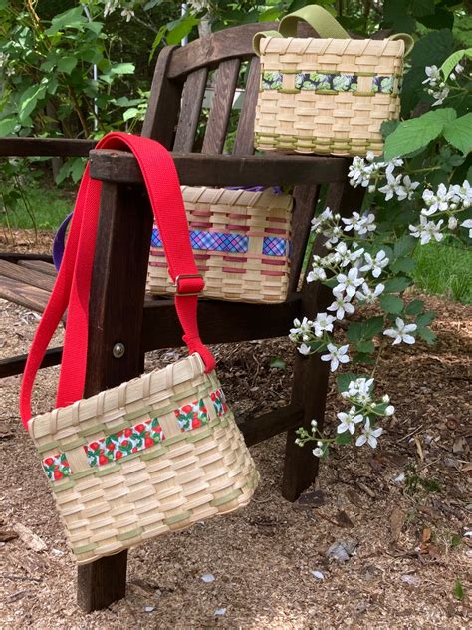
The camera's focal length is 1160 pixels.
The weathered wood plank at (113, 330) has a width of 6 cm.
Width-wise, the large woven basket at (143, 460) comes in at 24 cm.
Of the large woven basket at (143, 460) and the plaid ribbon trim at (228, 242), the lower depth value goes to the large woven basket.
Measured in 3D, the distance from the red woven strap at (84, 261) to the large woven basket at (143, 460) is 27 cm.
